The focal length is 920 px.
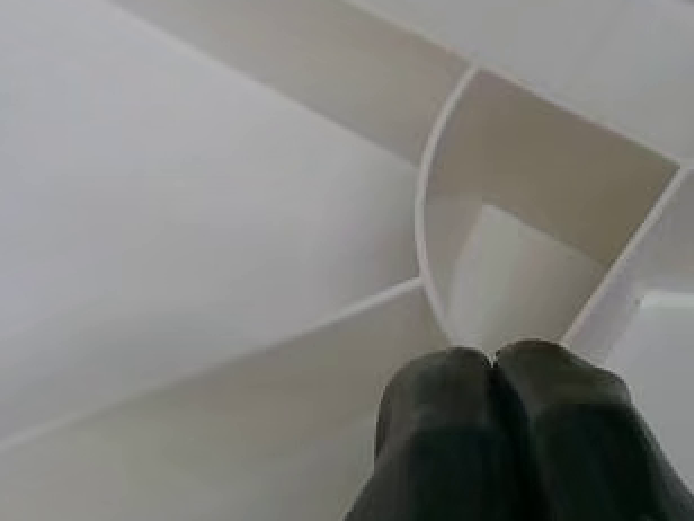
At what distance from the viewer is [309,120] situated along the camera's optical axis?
0.163m

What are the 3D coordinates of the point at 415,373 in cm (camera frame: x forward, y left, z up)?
(7.9, -0.6, -1.0)

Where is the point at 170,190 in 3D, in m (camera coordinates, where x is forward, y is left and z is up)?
(0.163, 0.031, 0.012)

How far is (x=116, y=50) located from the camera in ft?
0.577

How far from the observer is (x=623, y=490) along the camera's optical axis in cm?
6.1

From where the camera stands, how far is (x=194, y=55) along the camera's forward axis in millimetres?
173

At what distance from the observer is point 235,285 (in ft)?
0.473

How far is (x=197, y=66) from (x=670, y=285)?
94mm

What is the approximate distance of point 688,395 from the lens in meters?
0.120

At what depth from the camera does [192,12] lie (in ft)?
0.553

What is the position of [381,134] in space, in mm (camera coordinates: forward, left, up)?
(158, -6, 22)

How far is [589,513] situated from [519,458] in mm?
15

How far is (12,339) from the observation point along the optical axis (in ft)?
0.478

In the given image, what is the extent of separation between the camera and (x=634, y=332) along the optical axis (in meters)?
0.124

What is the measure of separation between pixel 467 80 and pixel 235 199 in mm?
47
